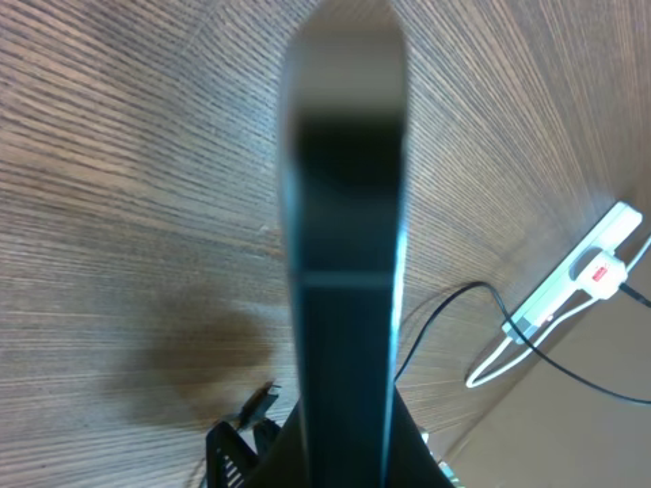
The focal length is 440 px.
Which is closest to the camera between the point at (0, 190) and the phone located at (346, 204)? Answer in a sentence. Of the point at (0, 190) and the phone located at (346, 204), the lower depth value goes to the phone located at (346, 204).
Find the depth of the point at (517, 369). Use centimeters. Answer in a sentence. Relative to the camera, the point at (517, 369) sits at a depth of 76.0 centimeters.
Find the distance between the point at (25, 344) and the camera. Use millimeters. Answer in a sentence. Seen from the camera, the point at (25, 344) lies at a depth of 167 millimeters.
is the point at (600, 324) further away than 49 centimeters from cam Yes.
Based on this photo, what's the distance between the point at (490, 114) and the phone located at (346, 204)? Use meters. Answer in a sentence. A straight line from the point at (490, 114) to the phone located at (346, 204) would be 0.225 meters long.
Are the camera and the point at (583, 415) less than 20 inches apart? No.
